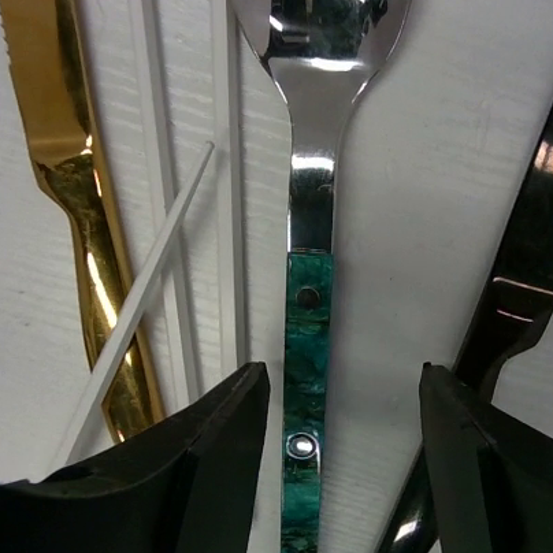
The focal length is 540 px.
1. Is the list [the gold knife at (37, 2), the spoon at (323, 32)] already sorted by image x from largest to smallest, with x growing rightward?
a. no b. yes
a
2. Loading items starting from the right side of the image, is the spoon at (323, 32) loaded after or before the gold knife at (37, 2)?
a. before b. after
a
